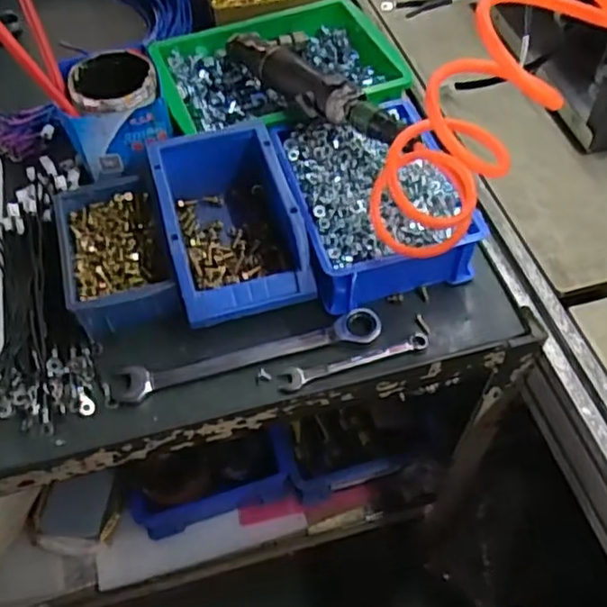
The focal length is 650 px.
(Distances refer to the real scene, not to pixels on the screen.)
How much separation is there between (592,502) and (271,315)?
0.317m

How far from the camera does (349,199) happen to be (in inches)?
22.16

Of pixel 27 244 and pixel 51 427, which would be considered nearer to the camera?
pixel 51 427

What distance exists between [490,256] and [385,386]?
7.08 inches

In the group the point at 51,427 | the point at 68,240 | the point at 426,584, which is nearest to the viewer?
the point at 51,427

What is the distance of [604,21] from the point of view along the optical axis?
1.240ft

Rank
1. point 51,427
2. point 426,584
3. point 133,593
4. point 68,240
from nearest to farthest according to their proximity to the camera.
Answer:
1. point 51,427
2. point 68,240
3. point 133,593
4. point 426,584

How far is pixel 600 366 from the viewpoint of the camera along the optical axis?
1.840ft

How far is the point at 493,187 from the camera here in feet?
2.260

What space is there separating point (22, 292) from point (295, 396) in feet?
0.882

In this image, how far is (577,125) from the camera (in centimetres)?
72.6

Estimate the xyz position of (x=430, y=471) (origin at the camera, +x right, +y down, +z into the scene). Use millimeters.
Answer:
(169, 225, 870)

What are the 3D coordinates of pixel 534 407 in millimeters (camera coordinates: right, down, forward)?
(217, 98, 612)

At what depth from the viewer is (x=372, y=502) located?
2.908 ft

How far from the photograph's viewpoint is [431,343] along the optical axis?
22.04 inches

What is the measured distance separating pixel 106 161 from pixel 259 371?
27.2cm

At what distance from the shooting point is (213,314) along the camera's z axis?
21.65 inches

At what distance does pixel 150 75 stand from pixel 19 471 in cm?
37.8

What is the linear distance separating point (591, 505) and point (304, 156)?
1.307 feet

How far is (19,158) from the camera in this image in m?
0.706

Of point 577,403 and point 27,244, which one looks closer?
point 577,403

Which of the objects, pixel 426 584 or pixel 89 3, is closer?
pixel 89 3

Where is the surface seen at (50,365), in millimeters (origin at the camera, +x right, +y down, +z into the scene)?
(-209, 51, 539)
